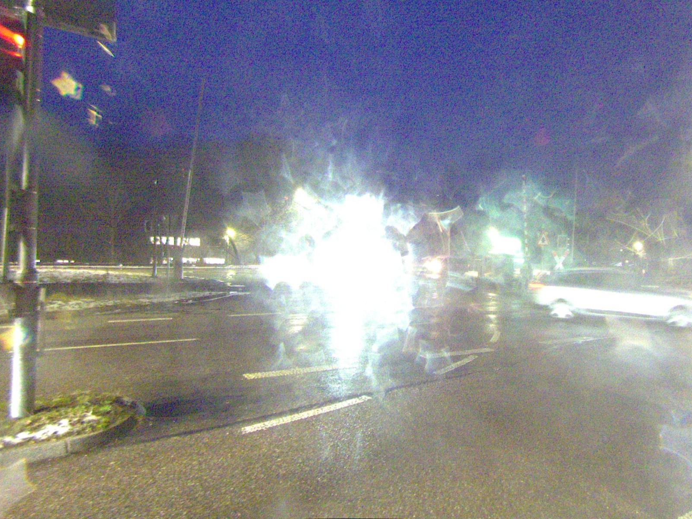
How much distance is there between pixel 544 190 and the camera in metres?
20.9

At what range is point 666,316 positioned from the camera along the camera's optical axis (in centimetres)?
1069

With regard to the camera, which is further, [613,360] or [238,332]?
[613,360]

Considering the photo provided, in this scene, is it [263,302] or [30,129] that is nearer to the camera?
[30,129]

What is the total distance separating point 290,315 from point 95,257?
41502mm

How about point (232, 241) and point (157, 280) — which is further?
point (232, 241)

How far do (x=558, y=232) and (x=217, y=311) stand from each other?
54.4ft

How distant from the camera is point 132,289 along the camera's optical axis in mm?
17999

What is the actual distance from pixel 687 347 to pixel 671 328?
3.18 m

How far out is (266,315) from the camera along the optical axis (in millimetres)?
11572

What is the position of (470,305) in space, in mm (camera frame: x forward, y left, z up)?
(14987, -4418, -1577)

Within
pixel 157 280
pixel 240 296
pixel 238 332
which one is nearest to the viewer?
pixel 238 332

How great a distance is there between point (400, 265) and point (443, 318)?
3951 cm

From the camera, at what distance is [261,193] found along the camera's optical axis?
52.9 meters

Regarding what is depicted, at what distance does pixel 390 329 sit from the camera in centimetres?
935

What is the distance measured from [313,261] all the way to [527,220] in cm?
3534

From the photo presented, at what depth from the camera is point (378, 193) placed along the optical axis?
64038mm

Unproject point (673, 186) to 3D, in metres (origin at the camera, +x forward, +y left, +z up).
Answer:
(34.90, -27.29, 5.87)

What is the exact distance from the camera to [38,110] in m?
3.85

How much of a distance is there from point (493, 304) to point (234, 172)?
40811 millimetres

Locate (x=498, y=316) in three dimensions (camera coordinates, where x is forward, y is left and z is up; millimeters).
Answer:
(11964, -4312, -1564)

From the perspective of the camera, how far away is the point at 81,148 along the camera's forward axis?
137 feet

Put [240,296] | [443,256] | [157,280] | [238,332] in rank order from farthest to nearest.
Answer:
[443,256], [157,280], [240,296], [238,332]
